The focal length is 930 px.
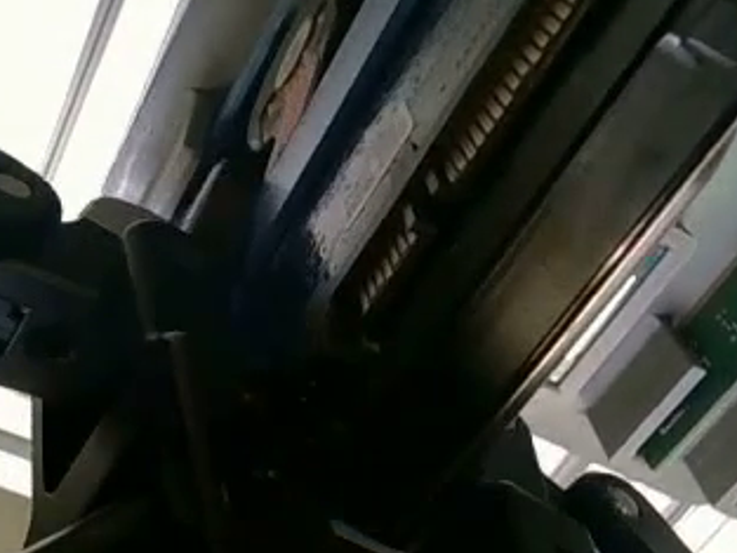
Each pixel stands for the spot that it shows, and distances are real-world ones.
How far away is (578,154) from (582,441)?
205 mm

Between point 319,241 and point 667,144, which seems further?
point 319,241

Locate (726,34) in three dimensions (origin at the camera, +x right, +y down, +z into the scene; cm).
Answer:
(3.0, -2.1, 8.3)

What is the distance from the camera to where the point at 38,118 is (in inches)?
8.98

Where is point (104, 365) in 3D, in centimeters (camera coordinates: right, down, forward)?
(-3.0, 1.0, 10.1)

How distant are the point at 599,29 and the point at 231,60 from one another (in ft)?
0.48

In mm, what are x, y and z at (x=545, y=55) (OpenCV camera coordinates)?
(16, -21, 90)

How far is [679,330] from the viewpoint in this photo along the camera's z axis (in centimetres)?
25.9

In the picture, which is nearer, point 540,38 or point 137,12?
point 540,38

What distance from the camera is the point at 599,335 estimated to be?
0.846 ft

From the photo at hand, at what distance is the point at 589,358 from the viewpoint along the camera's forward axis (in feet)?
0.85

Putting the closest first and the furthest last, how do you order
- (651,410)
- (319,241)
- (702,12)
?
(702,12), (319,241), (651,410)

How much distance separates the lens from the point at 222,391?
90 millimetres

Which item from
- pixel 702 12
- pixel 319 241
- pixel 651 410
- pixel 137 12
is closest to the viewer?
pixel 702 12

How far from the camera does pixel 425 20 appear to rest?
109mm

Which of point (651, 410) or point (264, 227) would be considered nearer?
point (264, 227)

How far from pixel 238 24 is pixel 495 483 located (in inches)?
5.81

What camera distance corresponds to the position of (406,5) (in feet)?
0.37

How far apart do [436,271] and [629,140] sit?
0.072ft

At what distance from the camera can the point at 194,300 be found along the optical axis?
0.10 metres

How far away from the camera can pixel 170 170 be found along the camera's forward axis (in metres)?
0.22

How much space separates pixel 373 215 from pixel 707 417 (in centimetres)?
17.5

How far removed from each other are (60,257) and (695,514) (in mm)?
259
